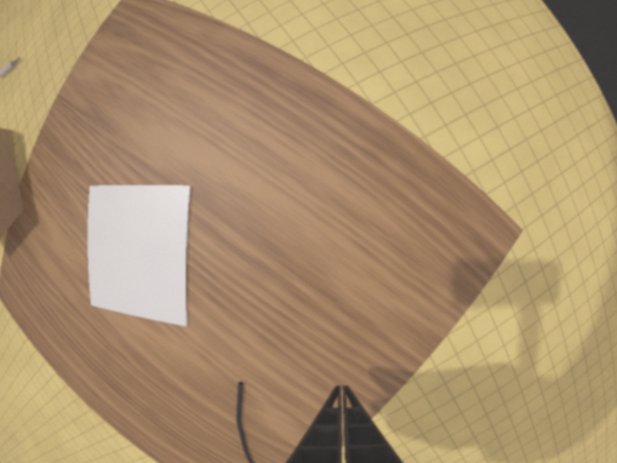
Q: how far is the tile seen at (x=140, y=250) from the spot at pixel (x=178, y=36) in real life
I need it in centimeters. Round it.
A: 14 cm
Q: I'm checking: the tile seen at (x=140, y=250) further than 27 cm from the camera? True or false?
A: false
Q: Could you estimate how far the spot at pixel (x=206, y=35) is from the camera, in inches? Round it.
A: 7 in
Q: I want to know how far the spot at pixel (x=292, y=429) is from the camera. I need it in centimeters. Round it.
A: 17 cm
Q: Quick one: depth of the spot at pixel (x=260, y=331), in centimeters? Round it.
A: 17 cm
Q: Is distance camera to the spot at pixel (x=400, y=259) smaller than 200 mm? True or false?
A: true
